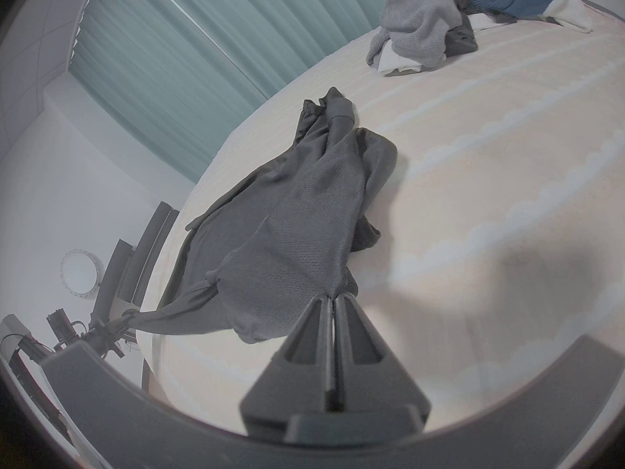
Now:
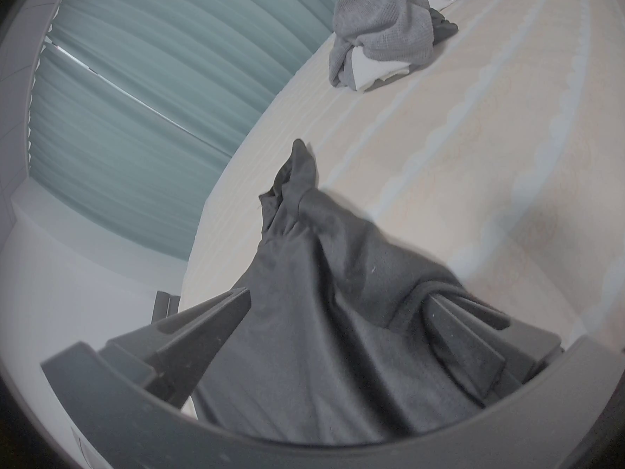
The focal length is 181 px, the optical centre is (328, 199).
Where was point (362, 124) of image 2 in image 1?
[369, 97]
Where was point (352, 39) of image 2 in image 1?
[389, 32]
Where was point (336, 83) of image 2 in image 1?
[371, 63]
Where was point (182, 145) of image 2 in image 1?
[225, 76]
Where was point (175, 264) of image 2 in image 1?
[184, 182]
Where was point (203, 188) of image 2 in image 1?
[232, 121]
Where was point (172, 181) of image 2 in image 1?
[206, 105]
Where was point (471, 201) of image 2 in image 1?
[400, 153]
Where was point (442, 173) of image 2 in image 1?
[394, 136]
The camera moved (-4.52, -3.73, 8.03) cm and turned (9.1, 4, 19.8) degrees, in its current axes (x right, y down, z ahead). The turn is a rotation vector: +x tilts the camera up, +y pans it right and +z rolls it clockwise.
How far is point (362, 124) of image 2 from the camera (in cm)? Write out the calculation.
In image 1: (369, 97)
Lens distortion: too large to triangulate
Depth by eye ≈ 20.8 cm
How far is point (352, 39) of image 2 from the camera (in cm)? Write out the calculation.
In image 1: (389, 32)
Lens distortion: too large to triangulate
Depth by eye ≈ 22.0 cm
